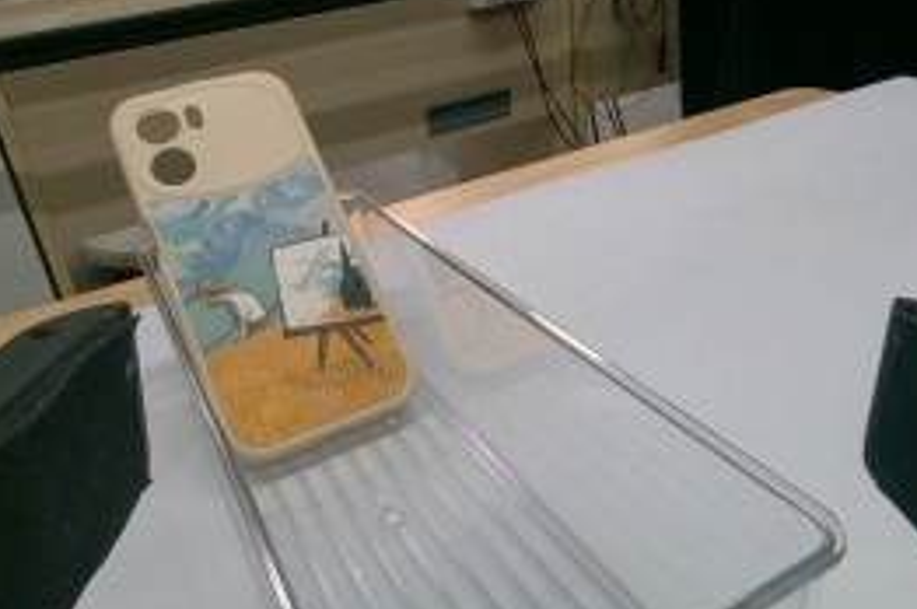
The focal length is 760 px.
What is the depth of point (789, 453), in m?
0.267
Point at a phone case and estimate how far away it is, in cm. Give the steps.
Position in the image: (292, 344)
Edges: (170, 293), (344, 219)
Apparent size = √((344 - 170)² + (293 - 219)²) = 189 px
Real size ≈ 7.7 cm
Depth = focal length · real size / apparent size = 760 · 7.7 / 189 = 31.0 cm
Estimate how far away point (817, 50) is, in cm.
136.8
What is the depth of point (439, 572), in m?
0.237
